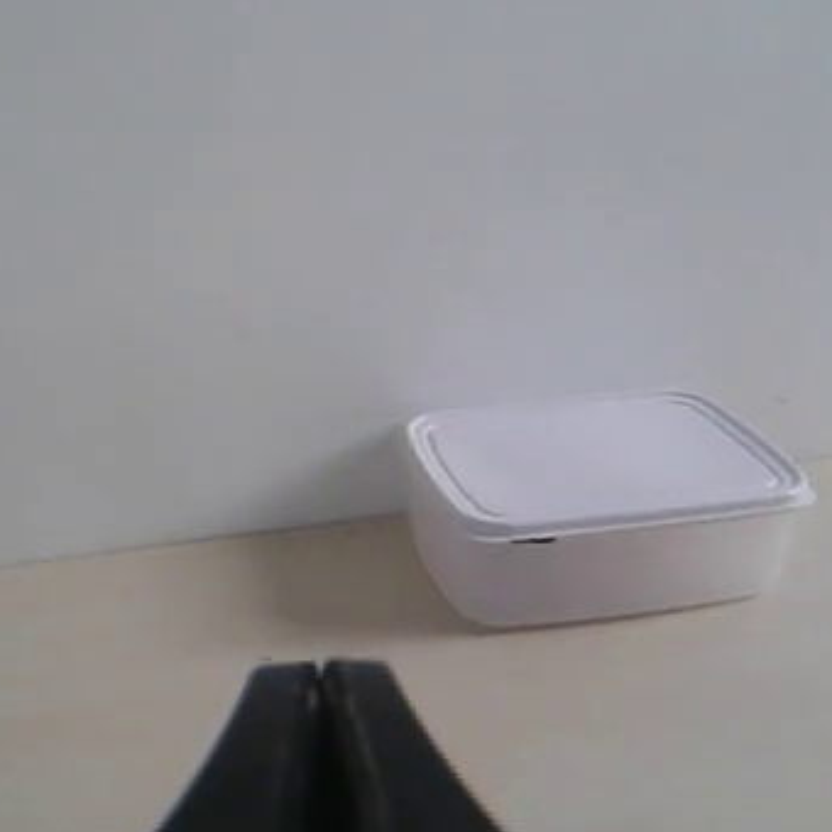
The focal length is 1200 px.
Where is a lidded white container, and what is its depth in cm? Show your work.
Pixel: (605, 539)
Endpoints: (412, 526), (812, 492)
Size in the image = √((812 - 412)² + (526 - 492)²) = 401 px
Actual size ≈ 19.4 cm
Distance from the camera = focal length · actual size / size in the image = 1200 · 19.4 / 401 = 58.1 cm
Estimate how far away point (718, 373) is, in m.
0.705
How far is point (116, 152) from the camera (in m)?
0.560
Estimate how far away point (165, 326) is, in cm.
60.8
